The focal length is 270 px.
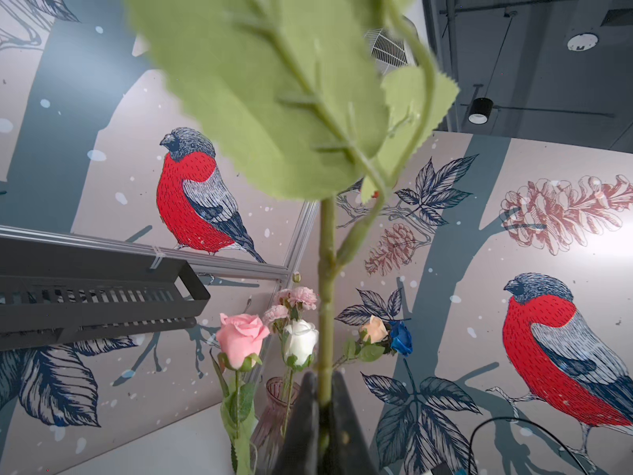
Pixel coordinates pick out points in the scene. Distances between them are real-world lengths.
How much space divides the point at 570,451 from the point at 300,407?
30.13 inches

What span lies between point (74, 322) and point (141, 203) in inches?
9.67

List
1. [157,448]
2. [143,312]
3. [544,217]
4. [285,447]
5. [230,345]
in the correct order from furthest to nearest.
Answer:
[157,448] → [544,217] → [143,312] → [230,345] → [285,447]

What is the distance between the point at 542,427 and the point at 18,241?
0.96 metres

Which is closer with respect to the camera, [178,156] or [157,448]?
[178,156]

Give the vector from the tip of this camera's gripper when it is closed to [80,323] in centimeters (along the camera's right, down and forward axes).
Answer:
(-30.6, 5.5, 25.8)

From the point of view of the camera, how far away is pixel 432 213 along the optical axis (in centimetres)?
71.3

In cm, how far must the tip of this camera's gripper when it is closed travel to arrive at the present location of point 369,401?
75.1

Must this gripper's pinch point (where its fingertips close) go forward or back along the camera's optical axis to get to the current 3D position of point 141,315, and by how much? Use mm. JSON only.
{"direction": "forward", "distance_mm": 318}

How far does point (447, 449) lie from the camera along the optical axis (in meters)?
0.63

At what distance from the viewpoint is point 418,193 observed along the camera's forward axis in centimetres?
74.0

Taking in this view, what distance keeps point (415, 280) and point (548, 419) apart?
0.36 m

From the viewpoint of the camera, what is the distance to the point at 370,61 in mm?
61

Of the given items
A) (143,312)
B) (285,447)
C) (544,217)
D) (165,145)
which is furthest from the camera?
(544,217)

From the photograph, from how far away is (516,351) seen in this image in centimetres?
58.6

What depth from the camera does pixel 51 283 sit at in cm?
39.2

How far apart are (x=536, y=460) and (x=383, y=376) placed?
1.094ft

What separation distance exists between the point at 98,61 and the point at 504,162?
83.6cm

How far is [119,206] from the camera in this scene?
0.50 m

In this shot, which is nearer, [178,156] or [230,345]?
[230,345]

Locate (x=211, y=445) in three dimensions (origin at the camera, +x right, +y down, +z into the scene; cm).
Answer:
(-26.6, 49.1, 69.2)

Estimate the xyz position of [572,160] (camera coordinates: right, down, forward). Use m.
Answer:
(0.565, -0.160, 0.576)

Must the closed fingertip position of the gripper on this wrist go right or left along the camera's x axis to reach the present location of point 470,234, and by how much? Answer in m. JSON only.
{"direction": "right", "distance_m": 0.383}

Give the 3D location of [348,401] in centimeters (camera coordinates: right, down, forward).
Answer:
(0.9, 4.5, 7.8)

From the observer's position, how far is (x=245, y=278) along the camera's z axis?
2.657ft

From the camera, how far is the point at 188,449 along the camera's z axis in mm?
657

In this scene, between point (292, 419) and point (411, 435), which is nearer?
point (292, 419)
